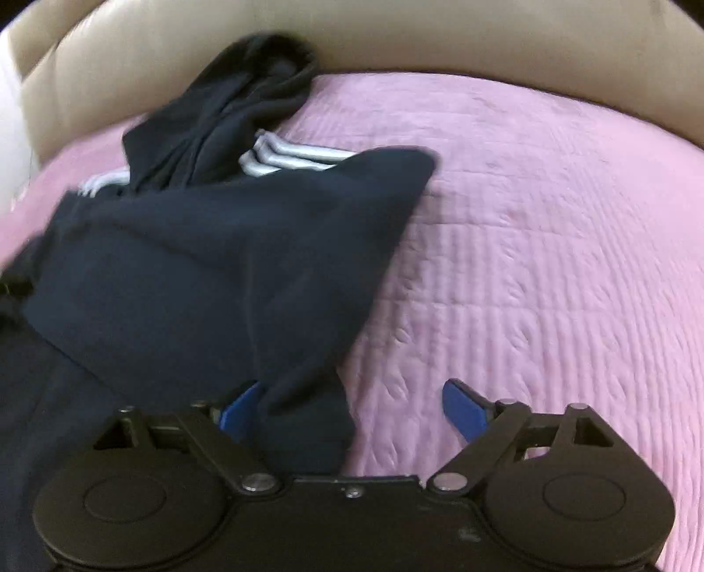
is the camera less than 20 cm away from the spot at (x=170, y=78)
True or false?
false

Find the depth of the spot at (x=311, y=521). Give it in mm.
The depth is 47 mm.

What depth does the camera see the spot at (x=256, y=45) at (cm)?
The depth is 37.8 cm.

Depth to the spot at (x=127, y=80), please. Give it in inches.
Looks like 17.7 in.

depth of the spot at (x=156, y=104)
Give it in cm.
It's roughly 51.1 cm from the lens.

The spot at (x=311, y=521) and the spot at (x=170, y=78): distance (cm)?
About 74.0 cm, straight-line.

